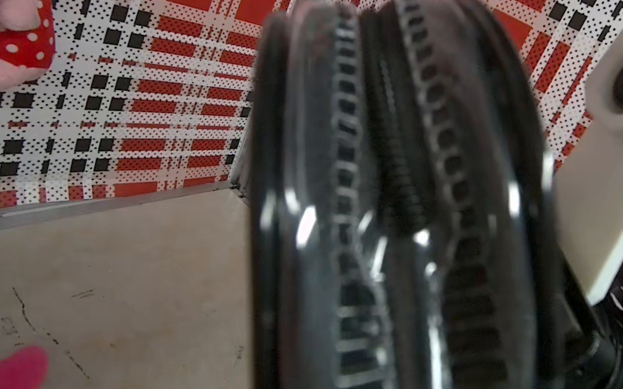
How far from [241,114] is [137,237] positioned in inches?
11.41

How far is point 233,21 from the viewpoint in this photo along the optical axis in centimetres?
73.5

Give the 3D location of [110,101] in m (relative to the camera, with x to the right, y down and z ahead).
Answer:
(-0.290, -0.136, 0.705)

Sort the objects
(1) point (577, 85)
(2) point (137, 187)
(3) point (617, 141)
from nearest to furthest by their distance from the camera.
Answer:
(3) point (617, 141) < (1) point (577, 85) < (2) point (137, 187)

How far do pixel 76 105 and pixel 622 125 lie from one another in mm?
713

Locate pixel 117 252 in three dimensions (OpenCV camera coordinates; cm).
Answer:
(-25.4, 6.9, 66.9)

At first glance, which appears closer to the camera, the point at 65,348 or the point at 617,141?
the point at 617,141

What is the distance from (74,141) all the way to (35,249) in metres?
0.161

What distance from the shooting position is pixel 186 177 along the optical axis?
87.9cm

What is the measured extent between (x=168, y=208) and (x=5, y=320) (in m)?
0.271

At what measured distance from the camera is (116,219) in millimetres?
718

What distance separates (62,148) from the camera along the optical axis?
0.710 m

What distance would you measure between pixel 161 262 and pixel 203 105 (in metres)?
0.276

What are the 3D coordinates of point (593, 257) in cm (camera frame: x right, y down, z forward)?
(9.8, 2.2, 13.1)

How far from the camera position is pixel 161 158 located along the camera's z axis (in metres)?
0.824

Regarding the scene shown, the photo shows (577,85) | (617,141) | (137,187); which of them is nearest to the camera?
(617,141)

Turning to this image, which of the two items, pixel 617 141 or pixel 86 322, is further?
pixel 86 322

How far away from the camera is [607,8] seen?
464mm

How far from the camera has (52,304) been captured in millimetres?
576

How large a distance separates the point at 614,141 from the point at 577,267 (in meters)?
0.045

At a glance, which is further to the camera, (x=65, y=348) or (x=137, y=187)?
(x=137, y=187)

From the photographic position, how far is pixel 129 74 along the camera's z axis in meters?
0.695

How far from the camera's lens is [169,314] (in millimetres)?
611
